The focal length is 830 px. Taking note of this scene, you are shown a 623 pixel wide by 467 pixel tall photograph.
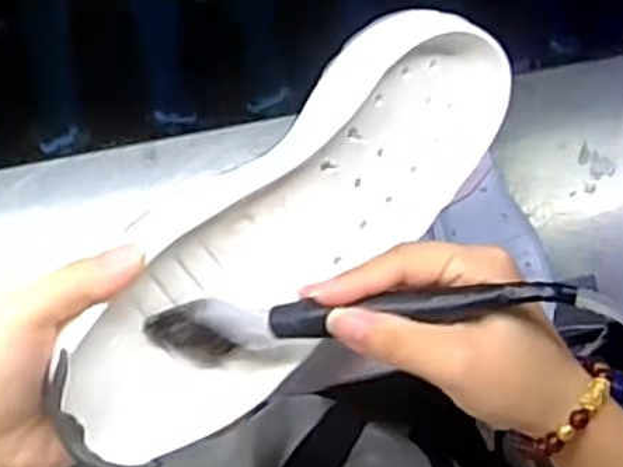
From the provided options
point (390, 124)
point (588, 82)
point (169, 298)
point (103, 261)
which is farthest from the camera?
point (588, 82)

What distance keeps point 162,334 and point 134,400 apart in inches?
1.25

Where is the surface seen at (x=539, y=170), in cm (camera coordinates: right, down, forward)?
(19.5, -5.4, 70.4)

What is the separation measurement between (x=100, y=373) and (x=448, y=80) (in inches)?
8.42

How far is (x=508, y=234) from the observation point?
672 mm

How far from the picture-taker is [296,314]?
34.5 cm

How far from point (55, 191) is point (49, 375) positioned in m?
0.366

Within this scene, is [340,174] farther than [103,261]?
Yes

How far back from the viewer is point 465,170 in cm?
41.5

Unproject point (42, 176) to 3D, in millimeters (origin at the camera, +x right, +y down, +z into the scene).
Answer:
(-212, -45, 668)

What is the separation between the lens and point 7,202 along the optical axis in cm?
65.8

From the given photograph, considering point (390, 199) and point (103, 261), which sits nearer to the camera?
point (103, 261)

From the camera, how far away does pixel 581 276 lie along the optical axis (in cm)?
68.7

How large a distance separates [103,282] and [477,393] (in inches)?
5.88

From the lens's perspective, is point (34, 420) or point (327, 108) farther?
point (327, 108)

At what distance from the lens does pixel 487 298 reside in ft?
1.029

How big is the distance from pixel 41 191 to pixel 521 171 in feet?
1.291

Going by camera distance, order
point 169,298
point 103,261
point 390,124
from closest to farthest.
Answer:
point 103,261 < point 169,298 < point 390,124

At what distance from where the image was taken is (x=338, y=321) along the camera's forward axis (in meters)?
0.326

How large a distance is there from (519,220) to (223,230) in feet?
1.247

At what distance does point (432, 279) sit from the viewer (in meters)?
0.324

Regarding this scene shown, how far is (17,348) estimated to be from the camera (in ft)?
1.028

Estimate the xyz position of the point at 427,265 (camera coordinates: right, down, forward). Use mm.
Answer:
(45, 13, 324)
